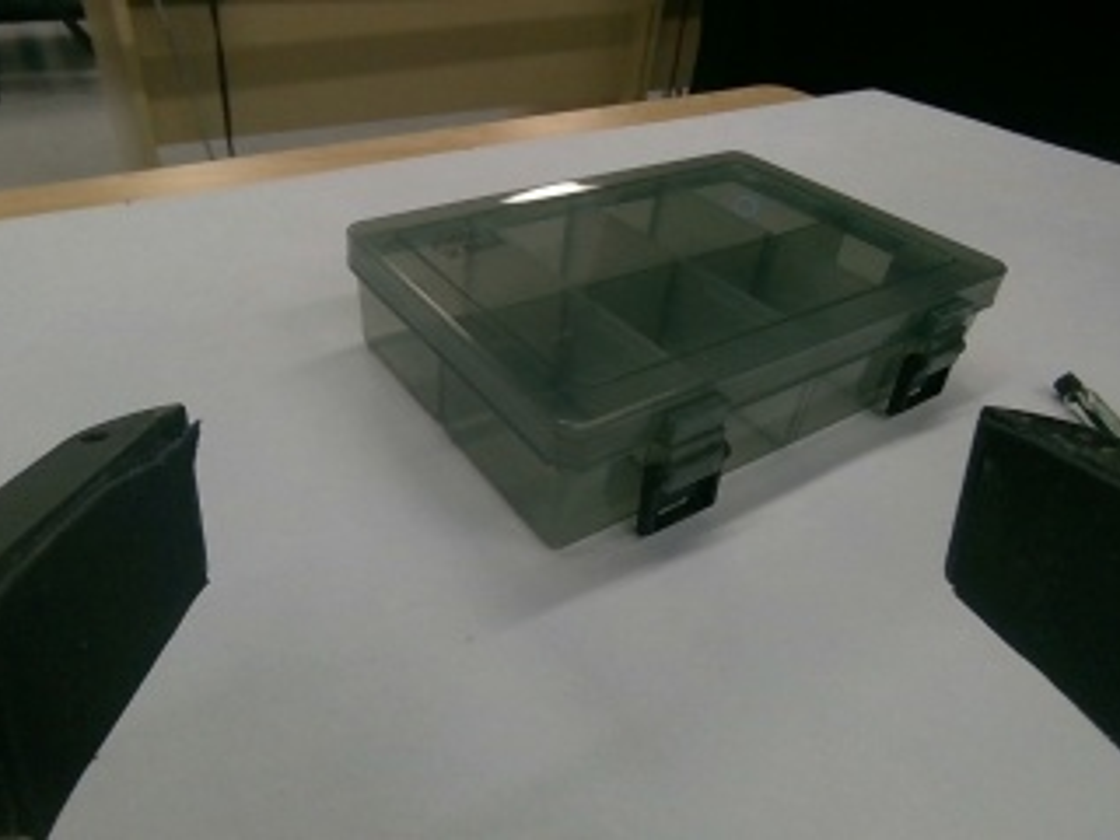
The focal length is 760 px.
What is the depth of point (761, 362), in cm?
21.4
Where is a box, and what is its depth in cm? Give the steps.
Position in the image: (768, 313)
Endpoints: (411, 394), (996, 284)
Apparent span = √((996 − 411)² + (394 − 284)²) = 595 px
Physical span ≈ 20.8 cm
Depth = focal length × physical span / apparent span = 760 × 20.8 / 595 = 26.6 cm
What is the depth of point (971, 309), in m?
0.259
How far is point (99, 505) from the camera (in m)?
0.071
